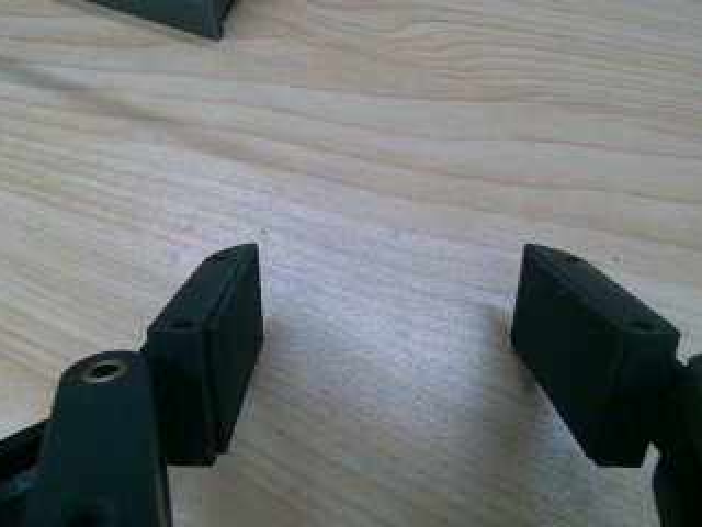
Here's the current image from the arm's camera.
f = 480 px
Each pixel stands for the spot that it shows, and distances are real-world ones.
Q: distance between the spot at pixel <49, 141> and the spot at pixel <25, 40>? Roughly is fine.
5 cm.
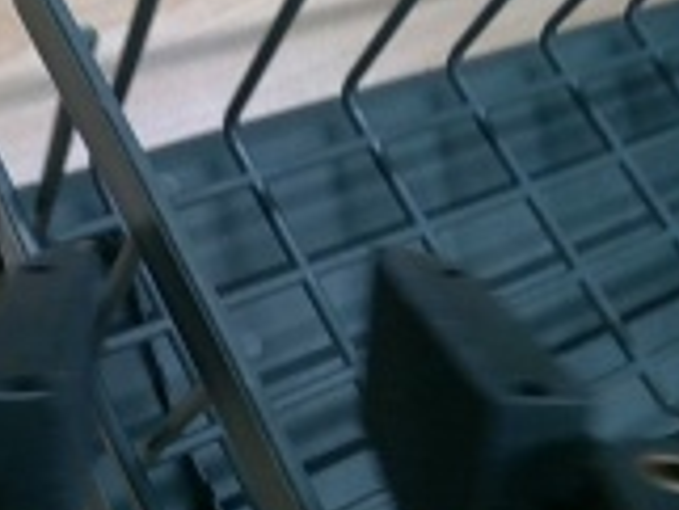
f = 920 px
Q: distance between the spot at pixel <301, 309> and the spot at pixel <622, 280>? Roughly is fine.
8 cm.
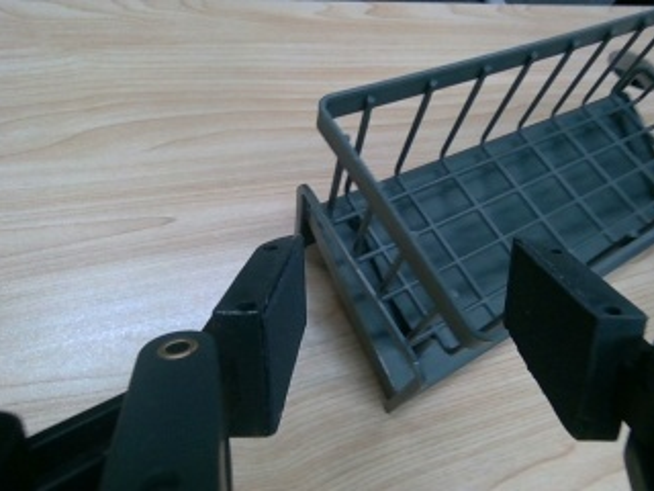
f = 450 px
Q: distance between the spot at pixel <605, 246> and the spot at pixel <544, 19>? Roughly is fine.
24 cm.
